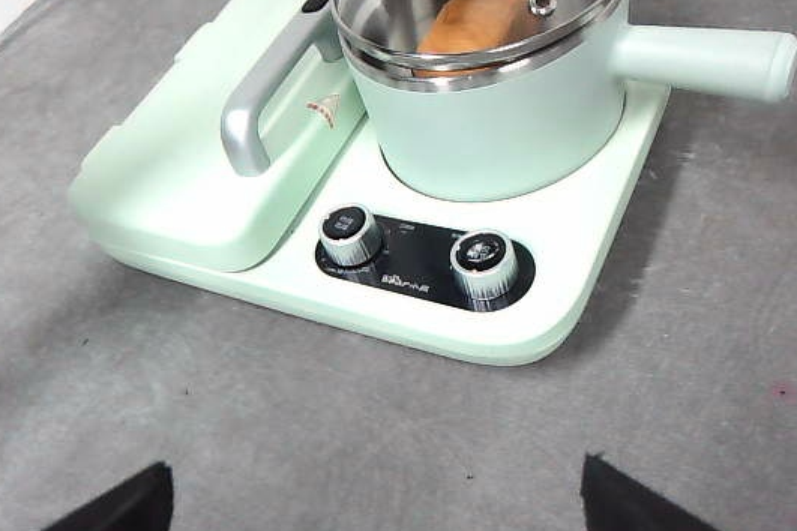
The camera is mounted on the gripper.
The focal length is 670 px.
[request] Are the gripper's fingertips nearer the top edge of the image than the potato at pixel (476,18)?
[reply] no
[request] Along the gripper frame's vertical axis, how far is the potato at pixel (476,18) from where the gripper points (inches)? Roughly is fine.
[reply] up: 4 in
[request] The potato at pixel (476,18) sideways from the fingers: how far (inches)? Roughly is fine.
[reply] right: 2 in
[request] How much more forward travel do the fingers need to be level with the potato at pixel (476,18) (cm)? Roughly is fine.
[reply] 29 cm
